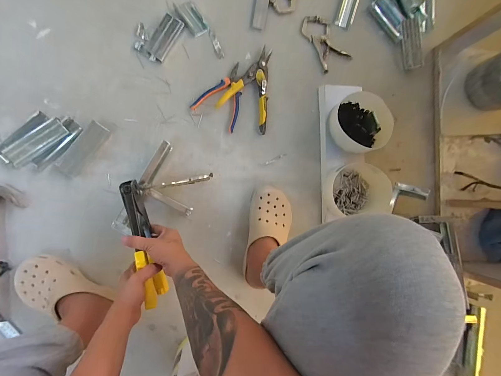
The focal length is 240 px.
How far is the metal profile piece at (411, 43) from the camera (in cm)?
74.3
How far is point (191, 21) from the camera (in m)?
0.649
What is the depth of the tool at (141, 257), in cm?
49.8
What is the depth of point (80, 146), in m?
0.592
